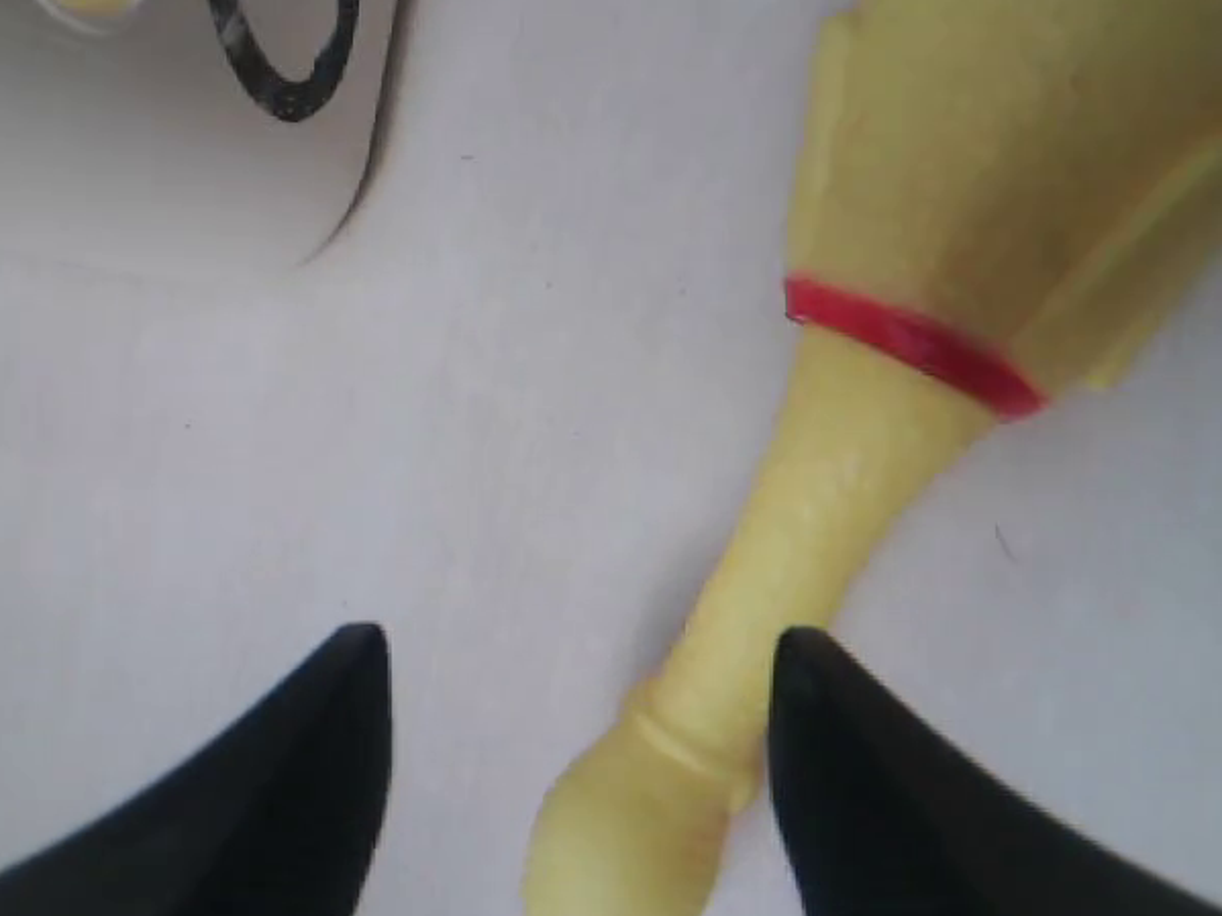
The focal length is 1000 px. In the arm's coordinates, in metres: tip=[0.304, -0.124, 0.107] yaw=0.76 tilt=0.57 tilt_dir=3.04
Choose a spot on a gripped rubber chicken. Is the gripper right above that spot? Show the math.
Gripped rubber chicken: at (1012, 188)
Where the gripper would land: (730, 625)
Gap right in the image ≈ 0.049 m
Gap up in the image ≈ 0.069 m
Image right, in the arm's axes = (cos(yaw), sin(yaw)) = (cos(0.76), sin(0.76)) = (0.725, 0.689)
Image up, in the arm's axes = (-sin(yaw), cos(yaw)) = (-0.689, 0.725)
Move = gap right × image right + gap up × image up = 0.049 × (0.725, 0.689) + 0.069 × (-0.689, 0.725) = (-0.012, 0.084) m
Goal = tip + move = (0.304, -0.124) + (-0.012, 0.084) = (0.292, -0.040) m
Length of the move = √((-0.012)² + 0.084²) = 0.085 m
Lined up (within 0.02 m)? 0.085 ≥ 0.02, so no
